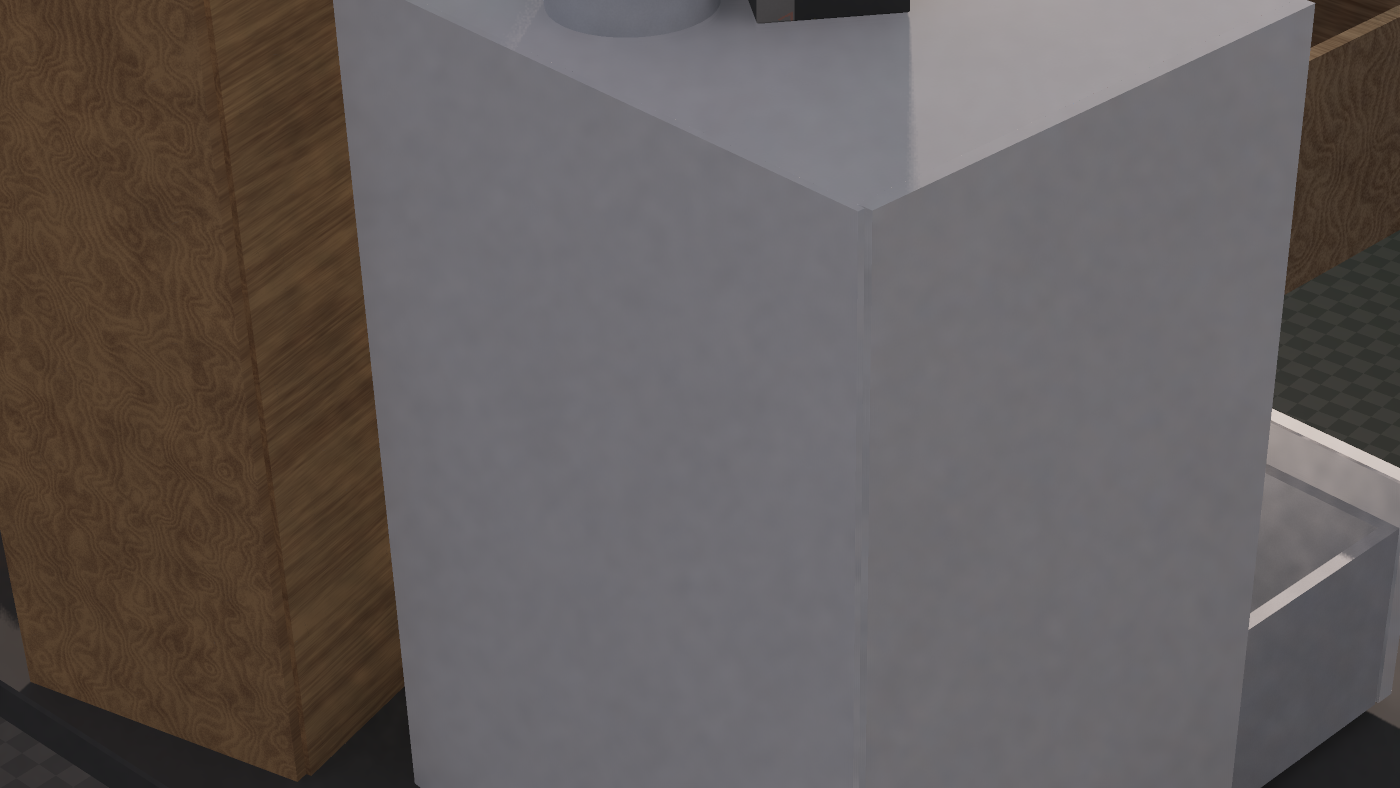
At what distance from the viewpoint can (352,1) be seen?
1.169 meters

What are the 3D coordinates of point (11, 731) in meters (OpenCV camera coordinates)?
(-0.648, 0.318, 2.476)

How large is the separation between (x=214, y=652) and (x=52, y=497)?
121 mm

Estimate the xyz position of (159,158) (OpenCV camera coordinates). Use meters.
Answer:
(-0.256, -0.111, 1.245)

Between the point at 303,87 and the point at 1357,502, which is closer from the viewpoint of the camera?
the point at 303,87

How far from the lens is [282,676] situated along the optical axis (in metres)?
1.387

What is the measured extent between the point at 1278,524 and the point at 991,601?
377 millimetres

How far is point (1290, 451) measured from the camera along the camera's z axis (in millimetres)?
1423

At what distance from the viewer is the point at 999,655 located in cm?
113.6

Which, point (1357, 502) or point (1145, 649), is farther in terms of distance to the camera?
point (1357, 502)

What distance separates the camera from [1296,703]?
1.380 m

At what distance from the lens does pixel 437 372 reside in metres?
1.236

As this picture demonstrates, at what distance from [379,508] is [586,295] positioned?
0.347m

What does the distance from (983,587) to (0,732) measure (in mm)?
1591

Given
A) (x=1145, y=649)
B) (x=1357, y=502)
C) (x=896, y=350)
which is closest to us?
(x=896, y=350)

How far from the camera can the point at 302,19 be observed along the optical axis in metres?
1.255

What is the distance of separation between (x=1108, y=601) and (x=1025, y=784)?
0.302ft

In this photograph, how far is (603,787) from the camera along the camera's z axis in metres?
1.266

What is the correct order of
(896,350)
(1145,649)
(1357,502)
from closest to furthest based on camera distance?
(896,350) → (1145,649) → (1357,502)

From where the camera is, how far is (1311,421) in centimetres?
288.2

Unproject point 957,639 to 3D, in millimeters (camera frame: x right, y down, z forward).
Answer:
(109, 103, 1109)

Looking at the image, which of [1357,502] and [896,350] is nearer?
[896,350]

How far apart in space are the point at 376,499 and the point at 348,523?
0.084 ft
